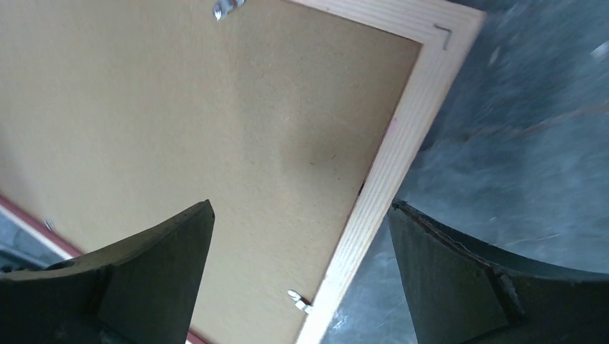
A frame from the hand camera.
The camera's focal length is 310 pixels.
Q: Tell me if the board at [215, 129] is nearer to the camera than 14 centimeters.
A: no
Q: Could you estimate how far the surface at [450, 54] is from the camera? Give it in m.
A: ~0.128 meters
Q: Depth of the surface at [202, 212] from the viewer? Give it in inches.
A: ~5.2 inches
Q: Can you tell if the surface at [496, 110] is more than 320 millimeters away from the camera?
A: no
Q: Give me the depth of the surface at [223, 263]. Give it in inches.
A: ~9.7 inches
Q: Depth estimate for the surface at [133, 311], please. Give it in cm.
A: ~8.0 centimeters
